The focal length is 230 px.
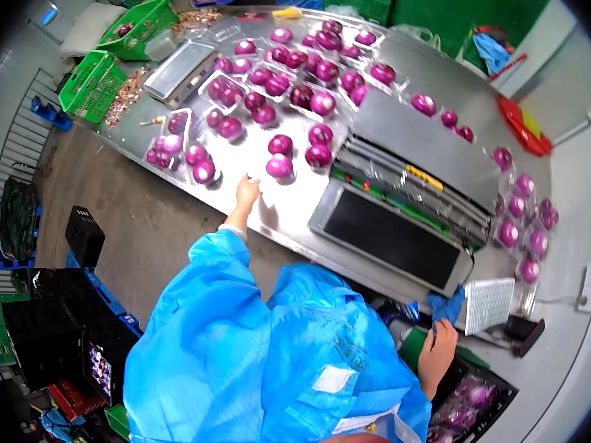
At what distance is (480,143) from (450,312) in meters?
0.641

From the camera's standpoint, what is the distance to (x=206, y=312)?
23.3 cm

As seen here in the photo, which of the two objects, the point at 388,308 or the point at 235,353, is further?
the point at 388,308

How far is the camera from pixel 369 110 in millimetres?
579

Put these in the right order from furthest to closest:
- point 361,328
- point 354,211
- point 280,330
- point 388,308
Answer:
point 388,308 → point 354,211 → point 361,328 → point 280,330

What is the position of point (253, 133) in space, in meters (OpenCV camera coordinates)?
(-0.151, -0.317, 0.762)

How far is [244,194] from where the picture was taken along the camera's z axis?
557 mm

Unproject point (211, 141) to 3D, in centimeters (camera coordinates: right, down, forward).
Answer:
(-31.6, -30.3, 78.1)

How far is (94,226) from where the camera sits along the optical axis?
1.568 meters

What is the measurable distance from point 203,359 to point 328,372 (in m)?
0.116

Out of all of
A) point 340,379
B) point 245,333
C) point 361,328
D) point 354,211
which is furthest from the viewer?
point 354,211

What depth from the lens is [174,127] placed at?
661mm

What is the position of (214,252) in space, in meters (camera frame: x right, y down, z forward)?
(-0.161, 0.062, 0.430)

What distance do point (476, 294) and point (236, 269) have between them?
77.9cm

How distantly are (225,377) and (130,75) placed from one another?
150.5 centimetres

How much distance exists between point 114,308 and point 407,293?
2.113 metres

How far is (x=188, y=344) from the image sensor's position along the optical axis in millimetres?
166

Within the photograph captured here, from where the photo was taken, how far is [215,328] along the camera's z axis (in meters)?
0.205

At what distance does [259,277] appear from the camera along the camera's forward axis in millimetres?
1502

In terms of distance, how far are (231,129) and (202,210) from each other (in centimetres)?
97.4

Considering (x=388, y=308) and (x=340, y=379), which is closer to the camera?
(x=340, y=379)

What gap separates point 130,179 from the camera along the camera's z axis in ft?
5.340
